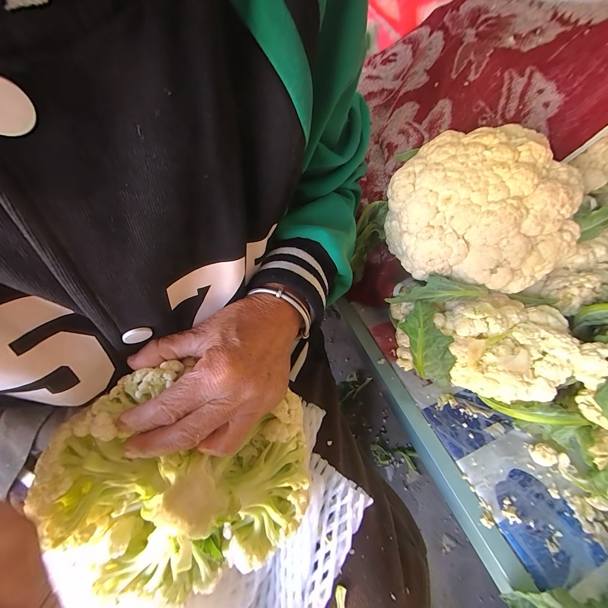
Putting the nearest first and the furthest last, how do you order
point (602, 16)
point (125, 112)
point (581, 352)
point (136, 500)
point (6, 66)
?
point (6, 66) < point (125, 112) < point (136, 500) < point (581, 352) < point (602, 16)

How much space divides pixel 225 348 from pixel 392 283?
264mm

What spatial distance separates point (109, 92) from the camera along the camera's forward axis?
0.099 m

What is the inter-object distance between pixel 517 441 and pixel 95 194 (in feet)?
1.447

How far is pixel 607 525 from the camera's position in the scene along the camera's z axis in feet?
0.859

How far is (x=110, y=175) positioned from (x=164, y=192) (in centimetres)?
2.1

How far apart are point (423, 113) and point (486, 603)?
2.822 ft

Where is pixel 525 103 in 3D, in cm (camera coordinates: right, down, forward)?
(26.8, -24.3, 32.2)

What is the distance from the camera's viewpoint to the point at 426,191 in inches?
10.59

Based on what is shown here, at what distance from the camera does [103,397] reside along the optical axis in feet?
0.577

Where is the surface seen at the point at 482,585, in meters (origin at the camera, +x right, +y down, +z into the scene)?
(0.346, 0.547, 0.516)

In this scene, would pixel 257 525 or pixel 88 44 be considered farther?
pixel 257 525

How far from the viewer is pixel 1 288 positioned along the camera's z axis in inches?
4.97

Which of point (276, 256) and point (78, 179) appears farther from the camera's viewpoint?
point (276, 256)

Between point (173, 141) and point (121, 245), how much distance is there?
0.055m

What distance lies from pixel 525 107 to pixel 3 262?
1.634ft

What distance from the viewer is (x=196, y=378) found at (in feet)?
0.519

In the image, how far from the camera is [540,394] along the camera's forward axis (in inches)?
9.41

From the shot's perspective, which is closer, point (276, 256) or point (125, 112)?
point (125, 112)

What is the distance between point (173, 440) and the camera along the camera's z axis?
153 mm

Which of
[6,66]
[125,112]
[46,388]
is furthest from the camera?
[46,388]

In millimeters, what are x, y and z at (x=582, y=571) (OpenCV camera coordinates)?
(256, 246, 245)

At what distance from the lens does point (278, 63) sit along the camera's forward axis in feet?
0.427
